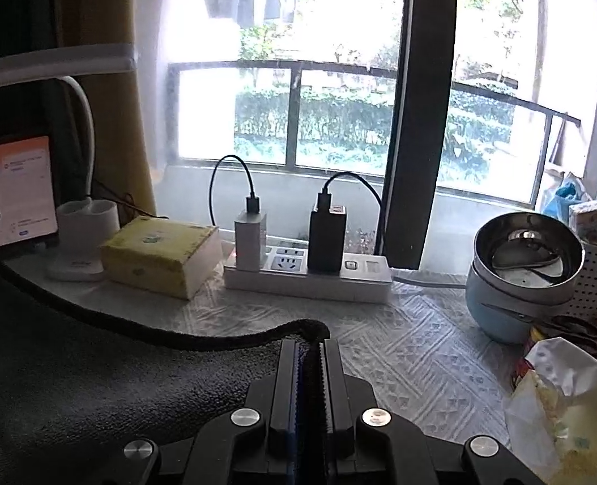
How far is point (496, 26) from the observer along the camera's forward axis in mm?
1394

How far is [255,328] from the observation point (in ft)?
1.08

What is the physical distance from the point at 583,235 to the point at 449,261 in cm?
26.1

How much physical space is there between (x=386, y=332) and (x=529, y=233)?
0.19 metres

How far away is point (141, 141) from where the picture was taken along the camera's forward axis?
1.497 feet

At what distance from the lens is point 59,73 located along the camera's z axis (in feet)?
0.73

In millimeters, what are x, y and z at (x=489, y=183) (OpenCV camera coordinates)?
(1112, -354, 1809)

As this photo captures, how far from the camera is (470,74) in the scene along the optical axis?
1566mm

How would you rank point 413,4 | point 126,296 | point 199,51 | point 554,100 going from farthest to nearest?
point 554,100 → point 199,51 → point 413,4 → point 126,296

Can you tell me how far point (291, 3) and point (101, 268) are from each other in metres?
0.48

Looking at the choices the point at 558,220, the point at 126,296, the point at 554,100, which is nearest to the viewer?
the point at 558,220

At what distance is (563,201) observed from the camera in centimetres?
32.3

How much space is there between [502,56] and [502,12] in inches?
10.70

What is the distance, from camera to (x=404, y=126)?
1.528 feet

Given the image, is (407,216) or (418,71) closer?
(418,71)

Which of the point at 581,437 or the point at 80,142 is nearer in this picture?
the point at 581,437

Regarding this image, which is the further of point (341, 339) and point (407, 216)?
point (407, 216)

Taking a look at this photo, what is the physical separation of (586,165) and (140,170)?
215.3 centimetres

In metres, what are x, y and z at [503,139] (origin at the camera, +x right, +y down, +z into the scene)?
(1.169, -0.604, 1.697)

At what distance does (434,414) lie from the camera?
23.3 centimetres

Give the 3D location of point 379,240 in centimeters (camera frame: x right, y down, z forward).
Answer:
(13.0, -0.4, 55.6)

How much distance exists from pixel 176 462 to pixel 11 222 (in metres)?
0.53

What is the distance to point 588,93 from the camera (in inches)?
52.54
